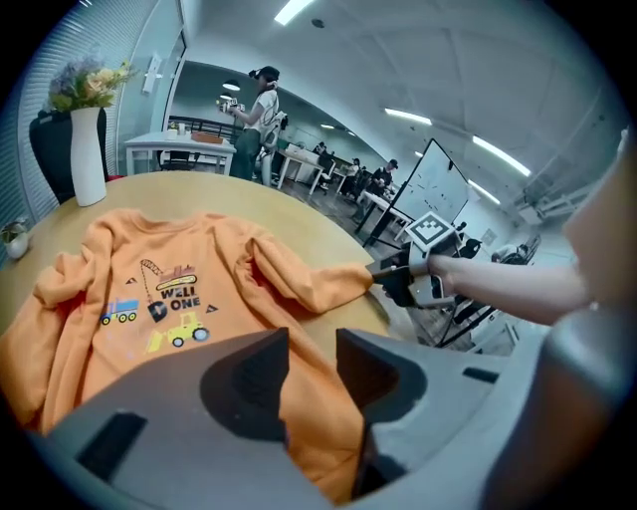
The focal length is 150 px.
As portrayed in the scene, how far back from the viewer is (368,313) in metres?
0.267

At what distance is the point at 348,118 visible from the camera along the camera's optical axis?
3243 millimetres

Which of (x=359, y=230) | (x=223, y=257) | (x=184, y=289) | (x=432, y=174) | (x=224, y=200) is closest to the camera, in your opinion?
(x=184, y=289)

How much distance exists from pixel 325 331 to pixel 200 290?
0.183 m

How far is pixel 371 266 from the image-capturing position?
29.0cm

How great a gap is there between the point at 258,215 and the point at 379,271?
0.330 metres

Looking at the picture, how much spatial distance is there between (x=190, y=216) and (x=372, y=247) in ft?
9.040

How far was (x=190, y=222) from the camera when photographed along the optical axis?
243 mm

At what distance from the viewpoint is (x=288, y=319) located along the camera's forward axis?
0.601 ft

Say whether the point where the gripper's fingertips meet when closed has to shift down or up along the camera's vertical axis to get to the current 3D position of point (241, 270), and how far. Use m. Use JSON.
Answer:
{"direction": "up", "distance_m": 0.031}

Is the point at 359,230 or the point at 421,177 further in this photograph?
the point at 359,230

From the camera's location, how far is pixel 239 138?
1154 millimetres

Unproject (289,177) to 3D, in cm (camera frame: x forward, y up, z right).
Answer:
(381.2, 212.9, -72.8)

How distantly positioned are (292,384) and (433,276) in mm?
250

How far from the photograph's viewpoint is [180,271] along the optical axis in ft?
0.551

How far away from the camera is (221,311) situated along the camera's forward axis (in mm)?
162

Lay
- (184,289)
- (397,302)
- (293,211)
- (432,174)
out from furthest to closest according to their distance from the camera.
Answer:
(432,174) > (293,211) > (397,302) > (184,289)

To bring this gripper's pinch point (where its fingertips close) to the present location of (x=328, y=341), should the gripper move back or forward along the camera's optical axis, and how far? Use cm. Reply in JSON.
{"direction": "forward", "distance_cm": 8.4}

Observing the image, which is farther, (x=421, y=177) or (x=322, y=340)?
(x=421, y=177)

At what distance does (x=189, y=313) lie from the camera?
0.140 m

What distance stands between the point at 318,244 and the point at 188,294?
30.3cm

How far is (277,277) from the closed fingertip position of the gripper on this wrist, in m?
0.106

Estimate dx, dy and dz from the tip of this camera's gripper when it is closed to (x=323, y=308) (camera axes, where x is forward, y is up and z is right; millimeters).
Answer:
(109, -27, 5)

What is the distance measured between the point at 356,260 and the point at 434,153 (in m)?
1.739

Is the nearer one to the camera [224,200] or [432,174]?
[224,200]

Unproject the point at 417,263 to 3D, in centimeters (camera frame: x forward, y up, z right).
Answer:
(21.0, -1.3, 16.1)

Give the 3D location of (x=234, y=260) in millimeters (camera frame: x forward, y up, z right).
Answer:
(220, -8, -129)
